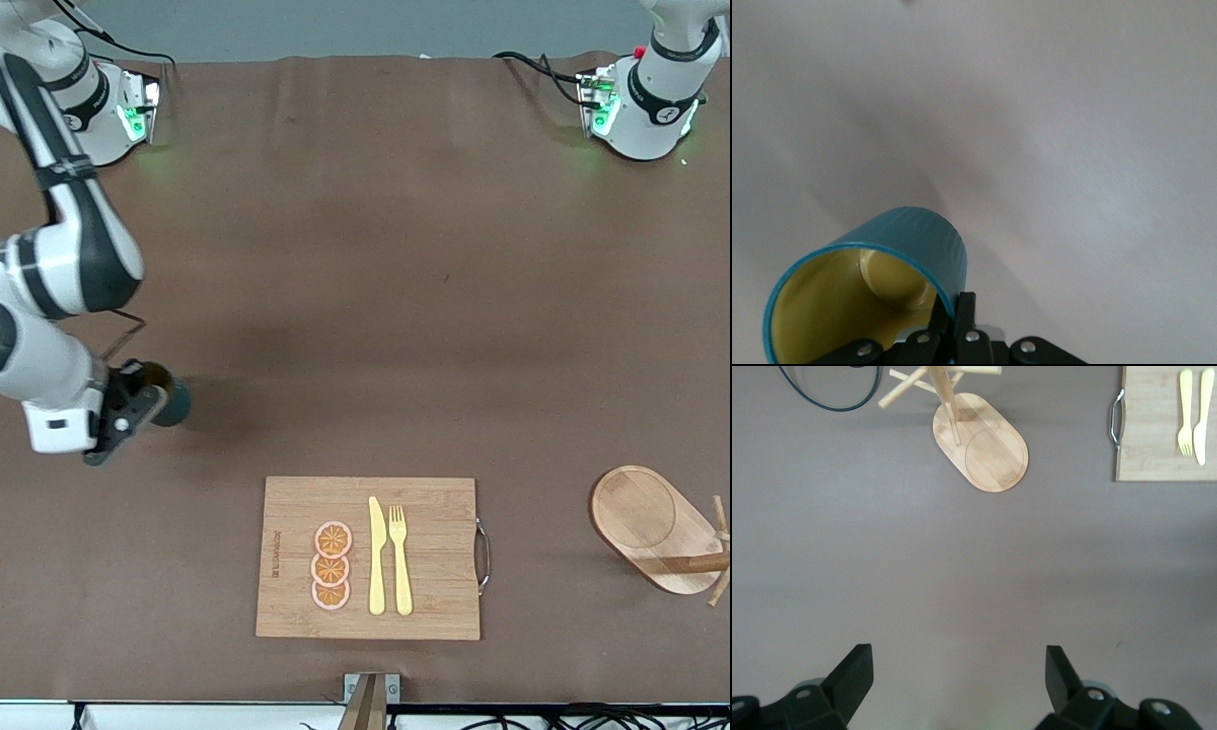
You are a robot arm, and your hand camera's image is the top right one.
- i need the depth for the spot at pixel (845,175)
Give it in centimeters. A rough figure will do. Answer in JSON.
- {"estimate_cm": 29}
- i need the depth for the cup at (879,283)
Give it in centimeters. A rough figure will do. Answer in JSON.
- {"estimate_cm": 21}
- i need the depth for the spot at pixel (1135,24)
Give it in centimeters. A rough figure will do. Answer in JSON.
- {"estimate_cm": 25}
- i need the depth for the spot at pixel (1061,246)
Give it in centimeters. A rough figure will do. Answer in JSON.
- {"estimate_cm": 28}
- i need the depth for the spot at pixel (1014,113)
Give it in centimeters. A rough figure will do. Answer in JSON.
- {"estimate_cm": 26}
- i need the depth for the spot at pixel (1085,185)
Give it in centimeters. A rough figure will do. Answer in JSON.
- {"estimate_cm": 27}
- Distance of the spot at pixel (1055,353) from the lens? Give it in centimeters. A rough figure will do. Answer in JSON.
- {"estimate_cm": 10}
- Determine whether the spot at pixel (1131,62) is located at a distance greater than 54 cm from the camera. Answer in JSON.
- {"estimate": false}
